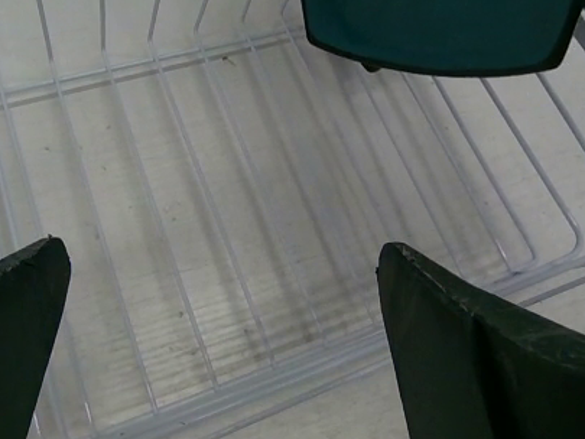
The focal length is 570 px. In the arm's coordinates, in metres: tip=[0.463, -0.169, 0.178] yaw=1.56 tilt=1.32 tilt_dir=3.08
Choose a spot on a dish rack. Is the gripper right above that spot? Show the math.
Dish rack: pixel (117, 91)
Spot straight below the gripper: (178, 351)
Gap right in the image ≈ -0.045 m
Gap up in the image ≈ 0.152 m
Image right, in the arm's axes = (cos(yaw), sin(yaw)) = (cos(1.56), sin(1.56)) = (0.011, 1.000)
Image up, in the arm's axes = (-sin(yaw), cos(yaw)) = (-1.000, 0.011)
Move = gap right · image right + gap up · image up = -0.045 · (0.011, 1.000) + 0.152 · (-1.000, 0.011) = (-0.152, -0.043) m
Target = tip + move = (0.463, -0.169) + (-0.152, -0.043) = (0.311, -0.212) m
Length of the move = √((-0.152)² + (-0.043)²) = 0.158 m
Lined up (within 0.02 m)? 0.158 ≥ 0.02, so no
